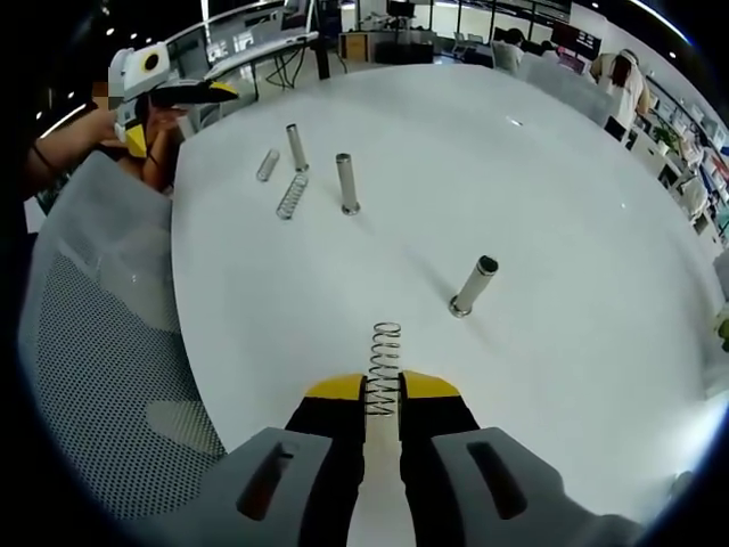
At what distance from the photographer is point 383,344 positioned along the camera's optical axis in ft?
0.50

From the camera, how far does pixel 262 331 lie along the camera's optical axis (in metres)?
0.16

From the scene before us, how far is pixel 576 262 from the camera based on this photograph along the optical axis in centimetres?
18.0

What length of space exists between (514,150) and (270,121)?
425 mm

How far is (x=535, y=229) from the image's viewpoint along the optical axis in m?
0.20

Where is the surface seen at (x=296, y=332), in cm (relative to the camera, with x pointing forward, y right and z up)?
(16.1, -5.5, -4.5)

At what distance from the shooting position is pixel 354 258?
7.54 inches

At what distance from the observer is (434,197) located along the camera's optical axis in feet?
0.74

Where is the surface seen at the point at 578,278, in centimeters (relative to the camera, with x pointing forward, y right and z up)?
(17.1, 19.6, -1.0)

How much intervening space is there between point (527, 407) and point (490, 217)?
6.75 inches

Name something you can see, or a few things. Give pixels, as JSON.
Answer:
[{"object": "spring", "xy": [384, 354]}]

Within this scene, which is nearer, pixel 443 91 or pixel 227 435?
pixel 227 435

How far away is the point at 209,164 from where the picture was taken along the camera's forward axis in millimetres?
302

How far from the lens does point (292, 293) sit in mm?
177

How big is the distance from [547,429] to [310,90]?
0.71m

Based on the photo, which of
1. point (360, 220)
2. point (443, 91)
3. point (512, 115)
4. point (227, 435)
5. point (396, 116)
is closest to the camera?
point (227, 435)

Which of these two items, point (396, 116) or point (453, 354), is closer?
point (453, 354)

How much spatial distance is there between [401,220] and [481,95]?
501mm
